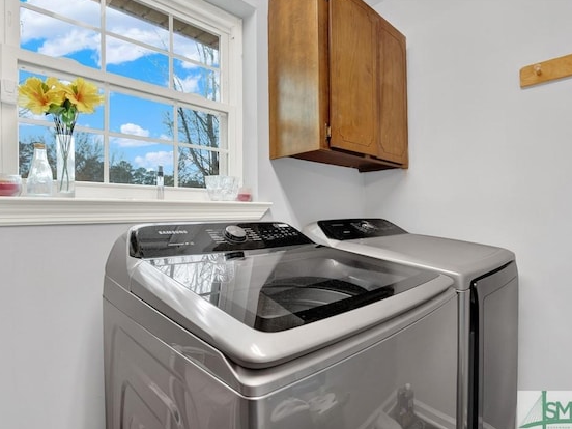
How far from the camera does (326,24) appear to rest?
1.48 metres

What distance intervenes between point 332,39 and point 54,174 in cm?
127

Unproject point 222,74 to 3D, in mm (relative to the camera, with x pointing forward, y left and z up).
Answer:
(1768, 345, 762)

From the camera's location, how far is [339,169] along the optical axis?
212 cm

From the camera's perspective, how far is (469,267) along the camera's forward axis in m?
1.10

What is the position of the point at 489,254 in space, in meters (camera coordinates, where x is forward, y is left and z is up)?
(1.34, -0.85, -0.17)

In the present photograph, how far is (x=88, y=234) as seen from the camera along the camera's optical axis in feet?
3.70

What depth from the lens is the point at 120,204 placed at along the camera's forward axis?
1.18m

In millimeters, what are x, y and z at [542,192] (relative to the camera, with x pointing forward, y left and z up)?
(1507, -1211, 105)

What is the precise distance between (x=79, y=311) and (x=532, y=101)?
2.12 m

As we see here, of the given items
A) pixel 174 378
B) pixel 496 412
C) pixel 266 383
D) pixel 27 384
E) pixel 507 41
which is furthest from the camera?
pixel 507 41

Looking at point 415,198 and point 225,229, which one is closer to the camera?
point 225,229

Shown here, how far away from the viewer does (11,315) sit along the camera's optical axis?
0.98 meters

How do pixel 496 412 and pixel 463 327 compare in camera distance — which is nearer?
pixel 463 327

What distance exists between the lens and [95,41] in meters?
1.34

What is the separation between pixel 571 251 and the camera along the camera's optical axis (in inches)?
56.1

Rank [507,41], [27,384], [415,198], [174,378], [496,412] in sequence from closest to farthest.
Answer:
[174,378]
[27,384]
[496,412]
[507,41]
[415,198]

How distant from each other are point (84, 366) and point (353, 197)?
5.63 ft

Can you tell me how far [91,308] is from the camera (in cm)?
114

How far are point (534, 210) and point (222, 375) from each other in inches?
65.2

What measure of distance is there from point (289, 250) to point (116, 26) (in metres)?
1.22

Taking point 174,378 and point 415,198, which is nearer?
point 174,378

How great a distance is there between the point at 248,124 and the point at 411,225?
1.16 meters
